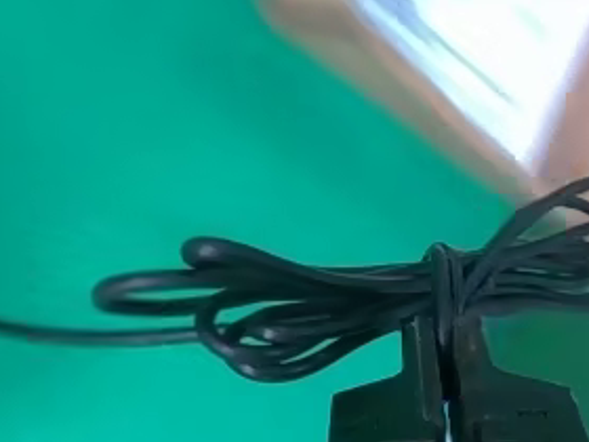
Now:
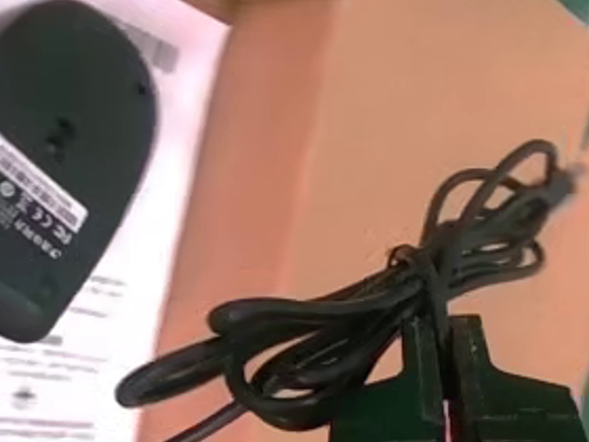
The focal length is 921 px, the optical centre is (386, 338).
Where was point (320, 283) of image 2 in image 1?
out of view
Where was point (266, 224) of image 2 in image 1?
out of view
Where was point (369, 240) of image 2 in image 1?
out of view
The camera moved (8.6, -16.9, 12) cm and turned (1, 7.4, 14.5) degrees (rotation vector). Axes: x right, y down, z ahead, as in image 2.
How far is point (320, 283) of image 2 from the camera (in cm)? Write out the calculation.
Same point in image 1: out of view, so can't triangulate
Estimated depth ≈ 32.6 cm
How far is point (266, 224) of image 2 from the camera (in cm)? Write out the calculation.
Same point in image 1: out of view, so can't triangulate
Estimated depth ≈ 31.7 cm
